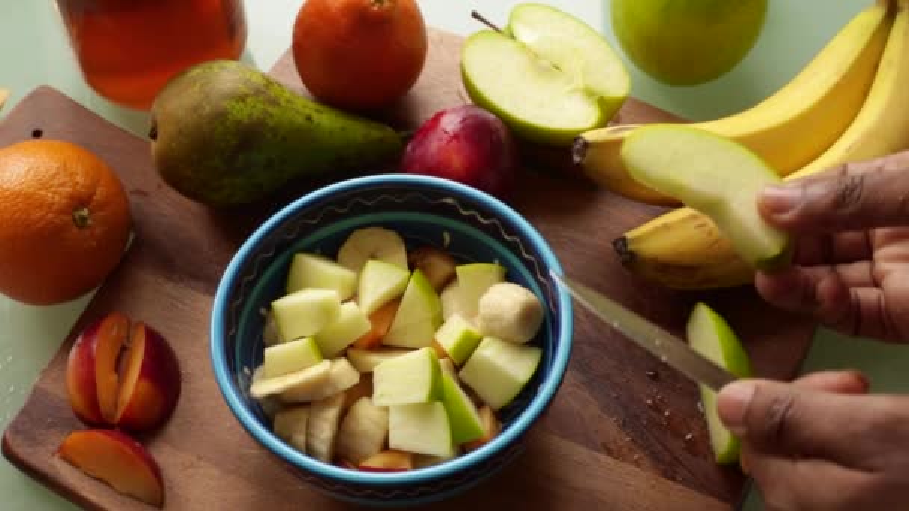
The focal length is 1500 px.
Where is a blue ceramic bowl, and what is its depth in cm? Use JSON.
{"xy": [417, 226], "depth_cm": 65.7}
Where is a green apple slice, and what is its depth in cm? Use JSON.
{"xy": [710, 184], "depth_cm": 57.4}
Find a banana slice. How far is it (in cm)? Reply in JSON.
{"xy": [373, 248], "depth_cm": 64.8}
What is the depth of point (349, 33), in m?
0.68
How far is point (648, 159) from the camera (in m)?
0.58
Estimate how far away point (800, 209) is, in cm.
55.5
